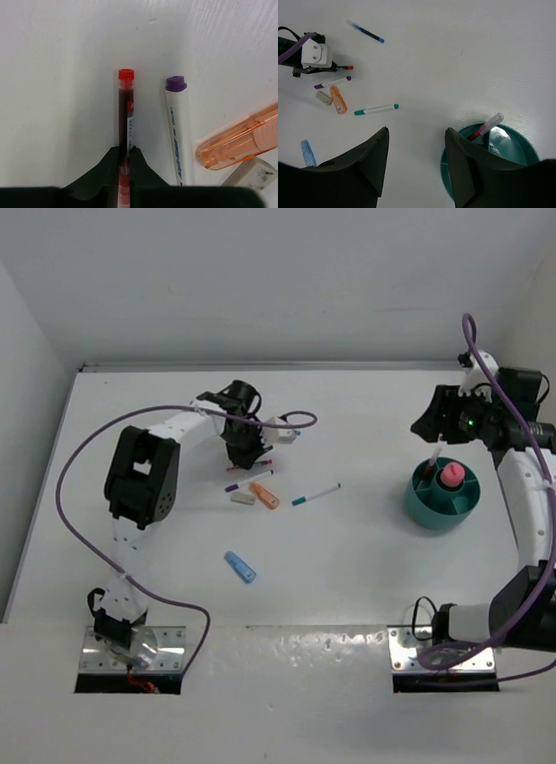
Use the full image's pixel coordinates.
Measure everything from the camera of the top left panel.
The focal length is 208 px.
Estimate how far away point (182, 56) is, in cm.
11.9
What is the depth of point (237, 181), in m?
0.15
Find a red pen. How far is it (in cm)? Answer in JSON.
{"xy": [125, 113], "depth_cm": 13.0}
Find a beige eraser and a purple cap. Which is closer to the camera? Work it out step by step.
Beige eraser: pixel (250, 173), depth ≈ 14.5 cm
Purple cap: pixel (176, 84), depth ≈ 12.1 cm
Depths: 12.1 < 14.5
Closer to the camera: purple cap
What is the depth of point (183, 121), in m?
0.13
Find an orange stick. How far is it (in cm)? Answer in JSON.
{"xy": [250, 138], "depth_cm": 13.1}
